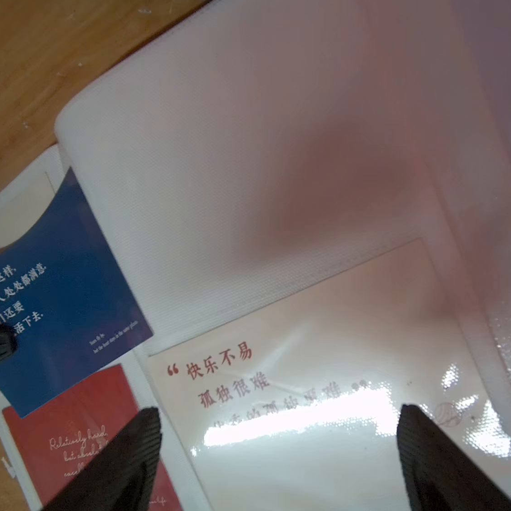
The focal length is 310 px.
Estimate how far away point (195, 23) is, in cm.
14.1
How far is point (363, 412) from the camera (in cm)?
14.2
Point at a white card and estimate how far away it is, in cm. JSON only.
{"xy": [302, 334], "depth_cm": 14.4}
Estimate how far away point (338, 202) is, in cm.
13.5
